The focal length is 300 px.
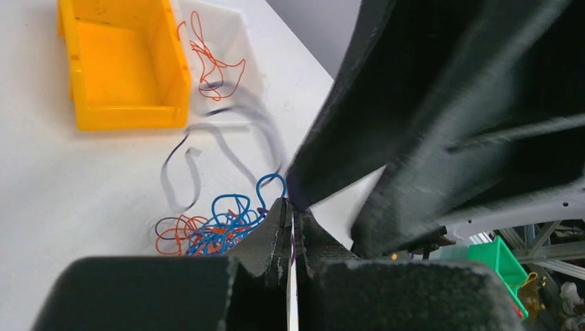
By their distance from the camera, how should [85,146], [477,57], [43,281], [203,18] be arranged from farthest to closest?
[203,18] → [85,146] → [43,281] → [477,57]

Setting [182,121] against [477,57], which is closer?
[477,57]

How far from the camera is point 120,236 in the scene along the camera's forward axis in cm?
33.5

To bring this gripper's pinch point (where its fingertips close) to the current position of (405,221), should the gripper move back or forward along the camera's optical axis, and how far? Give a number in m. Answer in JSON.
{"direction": "back", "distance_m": 0.057}

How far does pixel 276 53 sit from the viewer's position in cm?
60.5

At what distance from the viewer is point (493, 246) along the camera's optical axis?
2.262ft

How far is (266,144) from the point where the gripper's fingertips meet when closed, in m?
0.365

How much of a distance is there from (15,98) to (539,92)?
449mm

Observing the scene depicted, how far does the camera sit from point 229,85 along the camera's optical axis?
0.498 m

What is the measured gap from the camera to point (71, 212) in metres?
0.316

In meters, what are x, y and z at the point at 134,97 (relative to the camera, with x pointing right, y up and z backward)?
(-0.211, 0.097, -0.398)

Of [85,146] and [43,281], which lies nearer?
[43,281]

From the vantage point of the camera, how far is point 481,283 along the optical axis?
0.031 m

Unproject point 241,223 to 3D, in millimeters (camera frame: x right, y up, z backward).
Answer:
(-73, -75, -425)

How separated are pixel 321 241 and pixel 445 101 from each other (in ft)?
0.178

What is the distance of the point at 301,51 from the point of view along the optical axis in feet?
2.151

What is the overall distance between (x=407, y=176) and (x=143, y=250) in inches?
13.44

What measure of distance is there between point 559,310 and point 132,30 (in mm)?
3628

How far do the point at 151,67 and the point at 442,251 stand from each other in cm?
66.6

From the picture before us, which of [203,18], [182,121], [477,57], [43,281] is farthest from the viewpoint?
[203,18]

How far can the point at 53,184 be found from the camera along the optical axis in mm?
315

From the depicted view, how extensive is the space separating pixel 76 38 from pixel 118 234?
0.211 m

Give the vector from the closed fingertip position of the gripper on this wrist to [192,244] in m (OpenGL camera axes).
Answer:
(-0.125, -0.075, -0.226)

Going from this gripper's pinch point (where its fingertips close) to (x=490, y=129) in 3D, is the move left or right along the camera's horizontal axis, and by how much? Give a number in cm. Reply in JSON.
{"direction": "right", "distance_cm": 6.4}

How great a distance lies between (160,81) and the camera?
414 mm

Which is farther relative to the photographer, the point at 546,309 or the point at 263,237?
the point at 546,309

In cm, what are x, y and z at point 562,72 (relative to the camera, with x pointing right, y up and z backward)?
(8.5, 3.1, -9.0)
